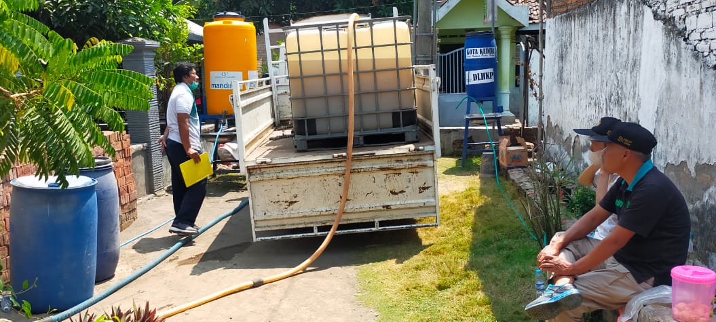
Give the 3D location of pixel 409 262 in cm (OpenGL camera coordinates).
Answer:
(46, -91, -573)

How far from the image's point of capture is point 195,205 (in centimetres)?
685

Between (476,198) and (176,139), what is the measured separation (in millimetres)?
3609

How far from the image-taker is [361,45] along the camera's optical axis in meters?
6.28

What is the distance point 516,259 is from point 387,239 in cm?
150

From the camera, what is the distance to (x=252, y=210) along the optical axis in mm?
5898

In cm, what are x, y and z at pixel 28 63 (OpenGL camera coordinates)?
(-144, 43, -274)

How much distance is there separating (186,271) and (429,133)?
283 cm

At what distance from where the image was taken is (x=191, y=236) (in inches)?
270

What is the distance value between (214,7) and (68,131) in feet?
66.8

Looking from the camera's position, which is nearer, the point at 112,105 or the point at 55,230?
the point at 112,105

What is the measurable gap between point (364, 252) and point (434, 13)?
732 centimetres

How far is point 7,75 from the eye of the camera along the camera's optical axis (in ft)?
9.24

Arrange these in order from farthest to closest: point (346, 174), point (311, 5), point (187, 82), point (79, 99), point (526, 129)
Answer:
point (311, 5)
point (526, 129)
point (187, 82)
point (346, 174)
point (79, 99)

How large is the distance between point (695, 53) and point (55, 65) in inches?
159

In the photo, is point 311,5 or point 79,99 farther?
point 311,5

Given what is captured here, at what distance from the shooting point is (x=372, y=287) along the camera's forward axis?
5.21m

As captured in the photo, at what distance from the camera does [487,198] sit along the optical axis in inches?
310

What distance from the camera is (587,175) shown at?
4770 millimetres

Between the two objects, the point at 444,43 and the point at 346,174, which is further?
the point at 444,43

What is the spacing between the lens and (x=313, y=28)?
6.26m

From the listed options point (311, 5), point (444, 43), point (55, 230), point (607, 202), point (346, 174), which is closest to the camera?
point (607, 202)

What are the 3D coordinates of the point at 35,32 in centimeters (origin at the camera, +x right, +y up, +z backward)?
(-142, 57, -277)
